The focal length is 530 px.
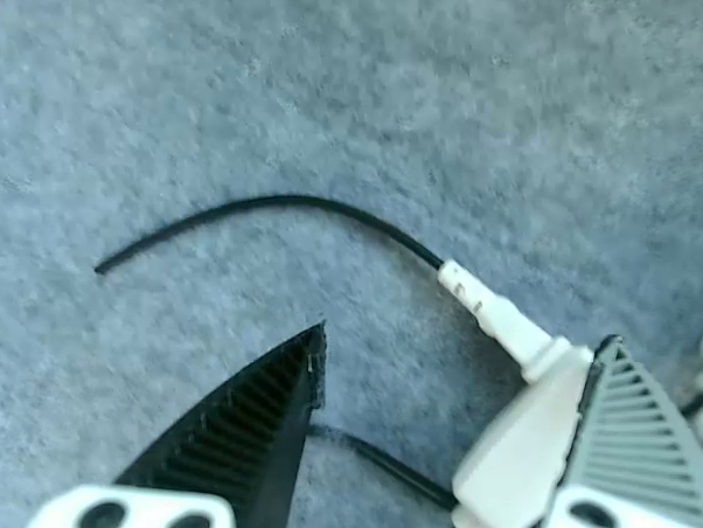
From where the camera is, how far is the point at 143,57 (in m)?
0.184

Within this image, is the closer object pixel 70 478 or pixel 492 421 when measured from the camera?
pixel 492 421

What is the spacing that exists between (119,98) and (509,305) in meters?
0.149

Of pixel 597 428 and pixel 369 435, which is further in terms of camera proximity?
pixel 369 435

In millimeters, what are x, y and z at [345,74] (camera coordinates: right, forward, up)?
(-2, 168, 60)

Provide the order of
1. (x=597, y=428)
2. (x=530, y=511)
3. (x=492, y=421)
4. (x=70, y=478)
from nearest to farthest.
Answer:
1. (x=597, y=428)
2. (x=530, y=511)
3. (x=492, y=421)
4. (x=70, y=478)

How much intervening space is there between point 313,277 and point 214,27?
91 millimetres

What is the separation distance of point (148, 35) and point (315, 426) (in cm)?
14.4

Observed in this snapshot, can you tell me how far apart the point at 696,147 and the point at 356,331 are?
0.109 meters

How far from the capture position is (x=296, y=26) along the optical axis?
17.2cm

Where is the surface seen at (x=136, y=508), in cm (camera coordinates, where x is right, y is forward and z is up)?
(-3.0, 7.3, -3.4)

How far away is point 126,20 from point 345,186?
9.9cm

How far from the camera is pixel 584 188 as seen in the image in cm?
15.2

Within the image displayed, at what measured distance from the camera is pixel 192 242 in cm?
17.9

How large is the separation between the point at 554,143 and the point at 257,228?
0.095m

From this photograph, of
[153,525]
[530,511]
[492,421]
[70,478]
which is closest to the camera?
[153,525]

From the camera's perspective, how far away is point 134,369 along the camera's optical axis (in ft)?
0.603

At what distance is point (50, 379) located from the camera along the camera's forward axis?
0.627ft

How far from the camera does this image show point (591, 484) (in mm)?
79

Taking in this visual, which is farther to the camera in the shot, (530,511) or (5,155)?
(5,155)

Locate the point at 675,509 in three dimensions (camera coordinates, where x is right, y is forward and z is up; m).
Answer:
(0.046, 0.074, -0.035)

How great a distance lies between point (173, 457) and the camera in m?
0.086

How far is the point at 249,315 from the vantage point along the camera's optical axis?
6.87 inches
